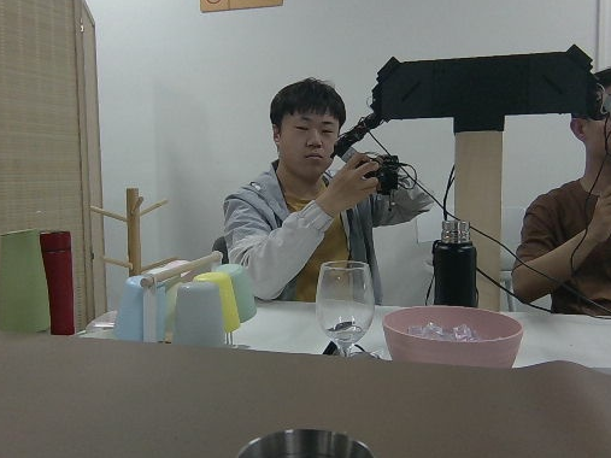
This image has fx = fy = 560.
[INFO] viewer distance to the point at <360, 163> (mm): 1219
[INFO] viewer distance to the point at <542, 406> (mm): 502
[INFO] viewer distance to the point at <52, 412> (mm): 499
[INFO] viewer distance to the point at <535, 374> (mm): 572
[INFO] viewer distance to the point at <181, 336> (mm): 761
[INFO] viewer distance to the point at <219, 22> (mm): 2601
